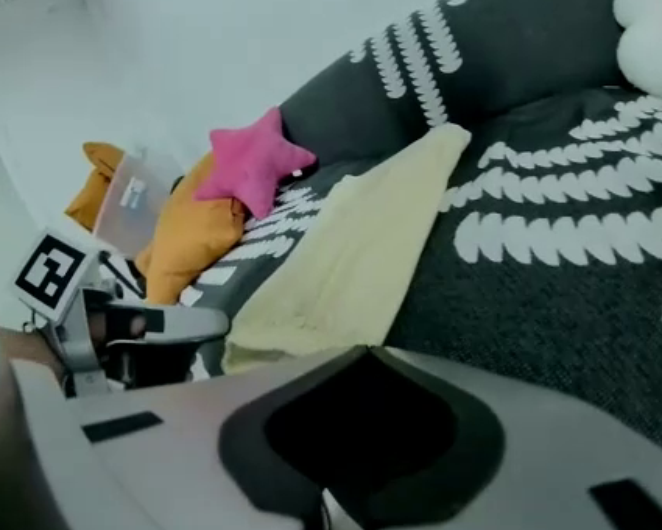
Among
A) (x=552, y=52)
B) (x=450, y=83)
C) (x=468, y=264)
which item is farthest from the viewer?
(x=450, y=83)

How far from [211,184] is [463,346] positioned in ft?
2.391

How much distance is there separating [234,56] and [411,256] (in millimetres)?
1005

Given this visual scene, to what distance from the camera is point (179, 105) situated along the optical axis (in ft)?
3.527

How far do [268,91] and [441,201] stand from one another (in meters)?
0.824

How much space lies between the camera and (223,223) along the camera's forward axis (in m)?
0.559

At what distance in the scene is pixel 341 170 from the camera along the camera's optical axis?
1.927 ft

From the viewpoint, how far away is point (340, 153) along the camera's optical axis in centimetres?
62.8

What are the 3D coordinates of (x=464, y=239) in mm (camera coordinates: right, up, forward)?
(100, 18, 157)

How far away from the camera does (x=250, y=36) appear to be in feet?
1.883

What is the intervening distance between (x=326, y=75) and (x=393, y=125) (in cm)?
25.1

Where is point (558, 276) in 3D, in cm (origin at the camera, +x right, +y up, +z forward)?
(12.8, -1.1, 9.7)

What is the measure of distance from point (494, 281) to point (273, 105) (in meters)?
0.907

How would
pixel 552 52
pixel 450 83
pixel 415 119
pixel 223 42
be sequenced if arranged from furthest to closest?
pixel 223 42
pixel 415 119
pixel 450 83
pixel 552 52

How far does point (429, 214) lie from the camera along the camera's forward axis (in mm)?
188

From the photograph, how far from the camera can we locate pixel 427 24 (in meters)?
0.296

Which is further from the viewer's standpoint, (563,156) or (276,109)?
(276,109)

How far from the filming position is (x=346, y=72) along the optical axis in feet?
1.552

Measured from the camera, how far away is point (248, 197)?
65.2cm

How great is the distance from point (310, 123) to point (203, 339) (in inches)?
25.81

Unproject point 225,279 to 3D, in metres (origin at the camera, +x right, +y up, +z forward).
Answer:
(-0.209, -0.032, 0.460)

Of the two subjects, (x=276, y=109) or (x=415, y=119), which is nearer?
(x=415, y=119)

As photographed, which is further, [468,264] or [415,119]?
[415,119]
